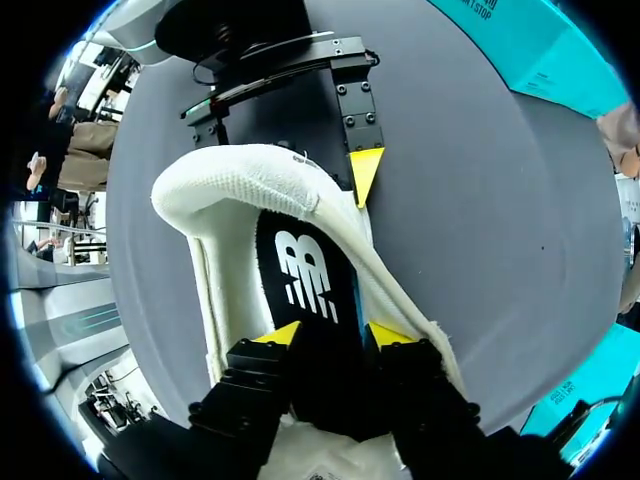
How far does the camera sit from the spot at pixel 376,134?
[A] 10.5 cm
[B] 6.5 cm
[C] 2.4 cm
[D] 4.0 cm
[A]
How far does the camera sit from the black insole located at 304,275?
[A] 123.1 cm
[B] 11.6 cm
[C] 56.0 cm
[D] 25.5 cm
[B]
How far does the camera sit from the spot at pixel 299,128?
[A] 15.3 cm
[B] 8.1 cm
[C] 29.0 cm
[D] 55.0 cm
[A]
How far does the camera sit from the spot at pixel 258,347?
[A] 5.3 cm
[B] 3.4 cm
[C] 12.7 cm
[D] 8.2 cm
[D]
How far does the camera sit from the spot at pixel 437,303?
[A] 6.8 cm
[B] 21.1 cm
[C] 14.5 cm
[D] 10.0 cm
[C]
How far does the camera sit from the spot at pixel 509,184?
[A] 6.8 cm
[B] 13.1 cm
[B]
